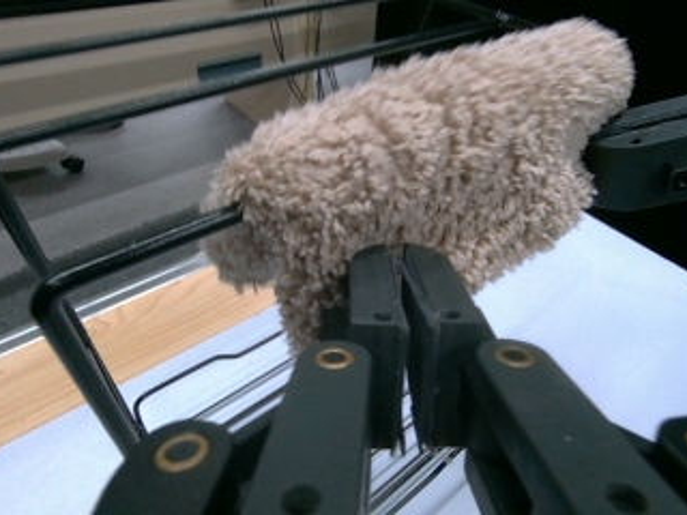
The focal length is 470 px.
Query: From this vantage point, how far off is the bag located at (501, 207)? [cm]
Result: not visible
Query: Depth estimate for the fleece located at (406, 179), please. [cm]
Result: 12.1
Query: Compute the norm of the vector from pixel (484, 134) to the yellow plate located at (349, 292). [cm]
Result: can't see any yellow plate
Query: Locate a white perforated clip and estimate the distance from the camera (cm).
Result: no white perforated clip visible
